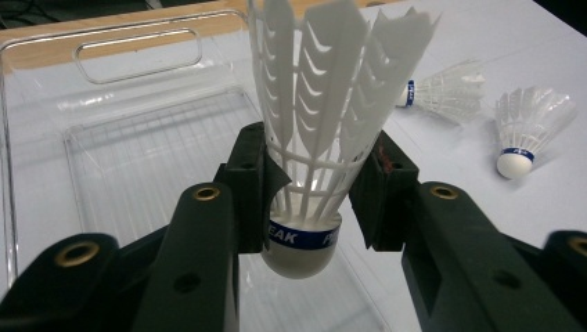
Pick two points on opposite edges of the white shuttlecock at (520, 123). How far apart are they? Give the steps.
Physical size ≈ 5.7 cm
Opposite edges: (496, 103), (546, 144)
Size in the image = √((546 - 496)² + (144 - 103)²) = 65 px
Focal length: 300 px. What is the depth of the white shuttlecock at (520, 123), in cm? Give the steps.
Depth = focal length · physical size / size in the image = 300 · 5.7 / 65 = 26.3 cm
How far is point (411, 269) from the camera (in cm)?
8.0
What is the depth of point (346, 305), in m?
0.197
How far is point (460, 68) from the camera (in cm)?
27.7
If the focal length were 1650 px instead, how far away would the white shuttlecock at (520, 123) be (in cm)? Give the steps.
Depth = focal length · physical size / size in the image = 1650 · 5.7 / 65 = 144.7 cm
